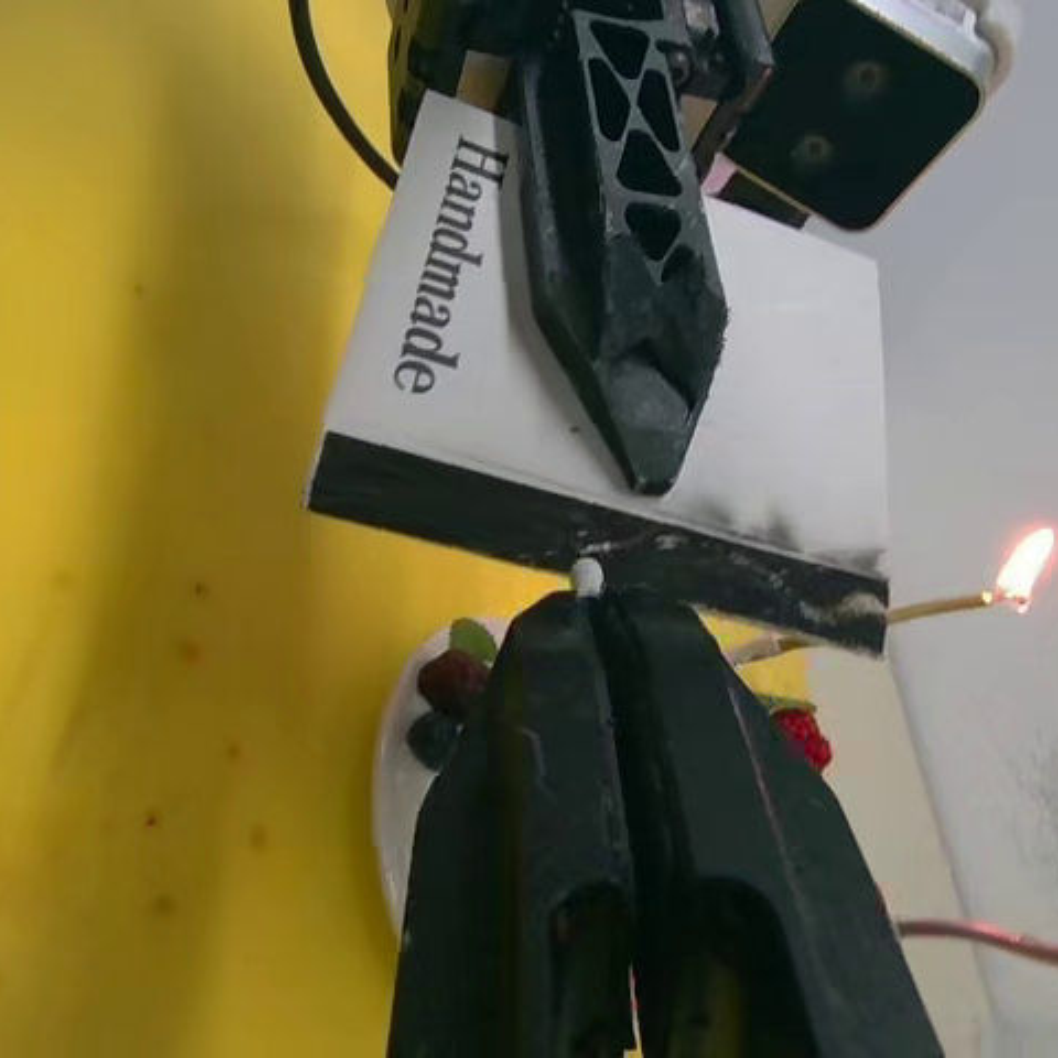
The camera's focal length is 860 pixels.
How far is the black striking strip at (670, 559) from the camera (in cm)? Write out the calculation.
Real size ~ 7.8 cm
Edge pixels: (315, 469), (885, 615)
Apparent size = sqrt((885 - 315)**2 + (615 - 469)**2) = 588 px
Depth = focal length * real size / apparent size = 860 * 7.8 / 588 = 11.4 cm
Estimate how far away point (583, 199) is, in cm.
12.0
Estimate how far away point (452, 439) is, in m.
0.109
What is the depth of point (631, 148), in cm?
12.4
